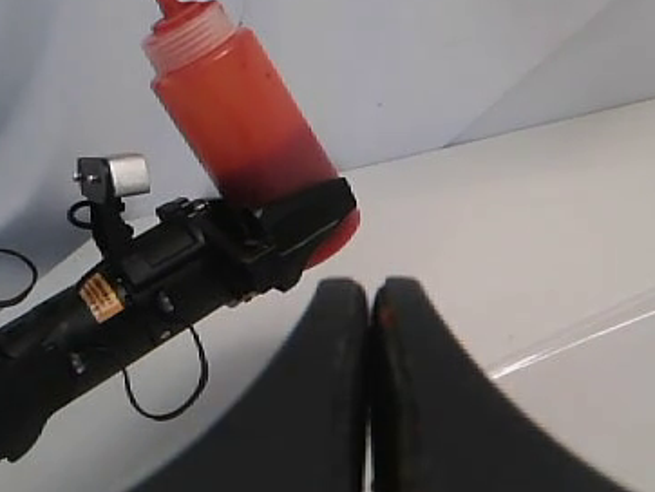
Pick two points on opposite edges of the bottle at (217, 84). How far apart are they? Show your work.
Actual span: about 5.8 cm
Edge pixels: (170, 113), (266, 55)
Span in pixels = sqrt((266 - 170)^2 + (113 - 55)^2) = 112 px
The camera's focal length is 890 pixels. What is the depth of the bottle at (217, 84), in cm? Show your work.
Depth = focal length * actual span / span in pixels = 890 * 5.8 / 112 = 46.1 cm
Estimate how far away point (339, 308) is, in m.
0.105
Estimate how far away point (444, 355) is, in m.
0.093
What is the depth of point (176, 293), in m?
0.511
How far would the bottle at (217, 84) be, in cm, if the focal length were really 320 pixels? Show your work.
Depth = focal length * actual span / span in pixels = 320 * 5.8 / 112 = 16.6 cm
